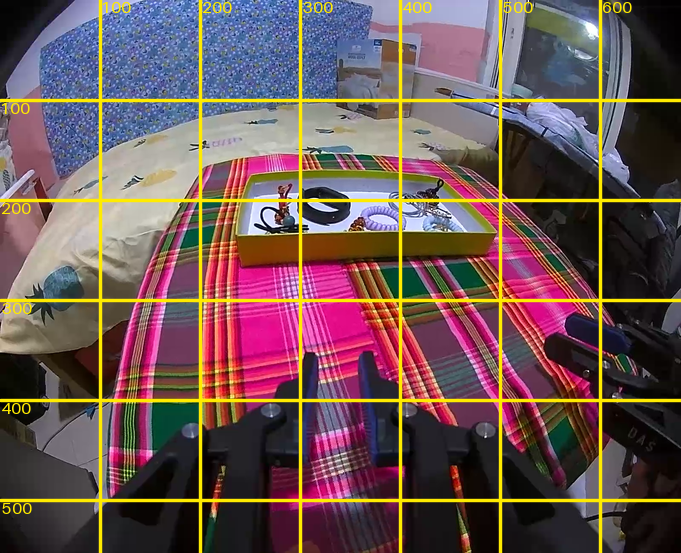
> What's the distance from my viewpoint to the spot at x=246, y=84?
1.021m
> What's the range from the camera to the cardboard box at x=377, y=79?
1.064m
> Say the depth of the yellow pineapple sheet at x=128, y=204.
0.433m
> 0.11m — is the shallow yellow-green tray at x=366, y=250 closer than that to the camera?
No
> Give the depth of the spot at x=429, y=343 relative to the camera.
0.190m
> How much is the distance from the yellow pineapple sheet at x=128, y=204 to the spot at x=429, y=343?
0.647m
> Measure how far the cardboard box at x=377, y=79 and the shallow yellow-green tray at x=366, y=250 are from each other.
1.403m
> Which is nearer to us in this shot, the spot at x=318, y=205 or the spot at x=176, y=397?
The spot at x=176, y=397
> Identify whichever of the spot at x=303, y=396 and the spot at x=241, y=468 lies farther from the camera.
The spot at x=303, y=396
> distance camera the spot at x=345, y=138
0.834m
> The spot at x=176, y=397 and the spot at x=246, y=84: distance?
1.530m
